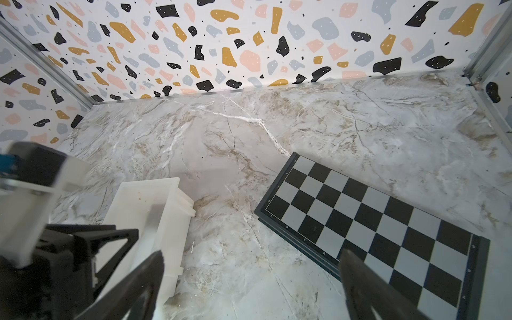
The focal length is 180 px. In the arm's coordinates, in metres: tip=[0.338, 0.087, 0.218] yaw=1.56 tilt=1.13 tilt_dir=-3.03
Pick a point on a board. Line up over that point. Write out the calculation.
Board: at (360, 216)
Where the gripper would land: (289, 289)
Gap right in the picture ~ 0.107 m
Gap up in the picture ~ 0.074 m
Picture right, in the arm's axes = (cos(yaw), sin(yaw)) = (cos(1.56), sin(1.56)) = (0.011, 1.000)
Picture up, in the arm's axes = (-sin(yaw), cos(yaw)) = (-1.000, 0.011)
Move = gap right * picture right + gap up * picture up = 0.107 * (0.011, 1.000) + 0.074 * (-1.000, 0.011) = (-0.073, 0.108) m
Goal = tip + move = (0.338, 0.087) + (-0.073, 0.108) = (0.265, 0.195) m
Length of the move = sqrt((-0.073)**2 + 0.108**2) = 0.130 m
Lined up already (within 0.02 m)? 0.130 >= 0.02, so no
